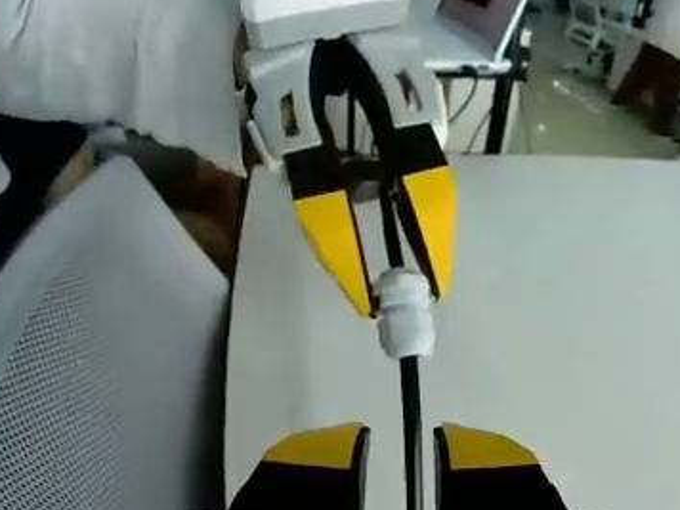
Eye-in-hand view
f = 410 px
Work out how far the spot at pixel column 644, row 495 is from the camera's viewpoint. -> 201 millimeters.
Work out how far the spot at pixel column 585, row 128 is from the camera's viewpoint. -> 2416 millimeters.
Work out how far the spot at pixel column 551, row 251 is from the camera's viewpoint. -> 413 millimeters.
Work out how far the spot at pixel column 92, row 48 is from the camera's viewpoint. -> 223 millimeters.
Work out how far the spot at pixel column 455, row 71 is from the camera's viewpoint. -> 473 millimeters.
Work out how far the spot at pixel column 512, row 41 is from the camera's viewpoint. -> 557 millimeters.
